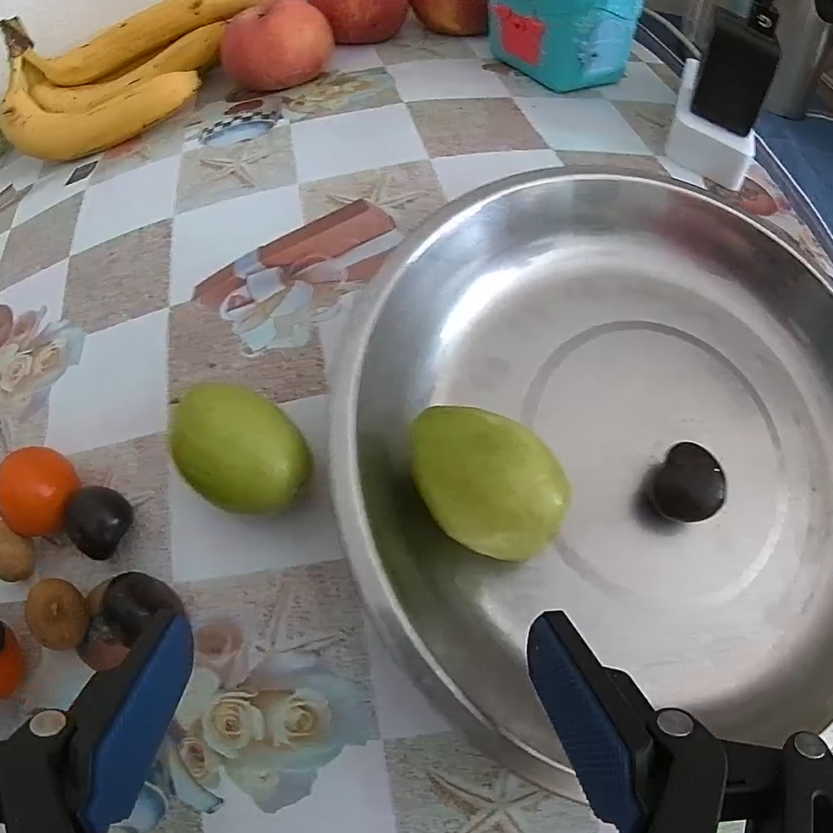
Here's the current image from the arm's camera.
Q: If you guide a person sharing the camera's view toward the plum by clock directions, with 12 straight ahead, is it closer to 9 o'clock or 3 o'clock? Return JSON.
A: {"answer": "3 o'clock"}
Q: To put a marker next to the green mango on the side farthest from the plum, should it go on the right or left of the green mango in the photo? Return JSON.
A: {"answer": "left"}
